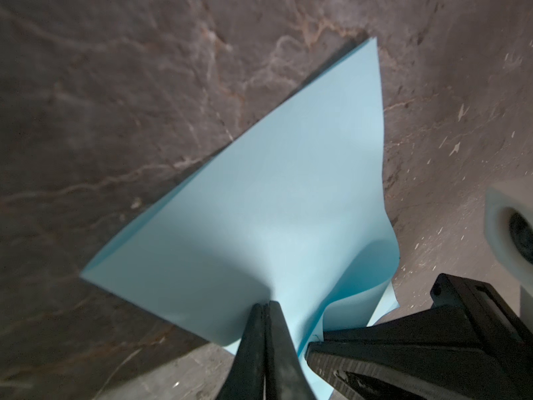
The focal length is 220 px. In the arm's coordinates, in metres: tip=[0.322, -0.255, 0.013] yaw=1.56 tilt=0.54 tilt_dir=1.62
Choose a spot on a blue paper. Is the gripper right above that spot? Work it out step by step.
Blue paper: pixel (273, 227)
Where the gripper would land: (259, 313)
Gap right in the picture: about 0.005 m
Gap up in the picture: about 0.042 m
Picture right, in the arm's axes = (cos(yaw), sin(yaw)) = (cos(1.56), sin(1.56)) = (0.011, 1.000)
Picture up, in the arm's axes = (-sin(yaw), cos(yaw)) = (-1.000, 0.011)
Move = gap right * picture right + gap up * picture up = 0.005 * (0.011, 1.000) + 0.042 * (-1.000, 0.011) = (-0.042, 0.005) m
Target = tip + move = (0.322, -0.255) + (-0.042, 0.005) = (0.280, -0.250) m
Length of the move = sqrt((-0.042)^2 + 0.005^2) = 0.042 m
Lined up (within 0.02 m)? 0.042 >= 0.02, so no
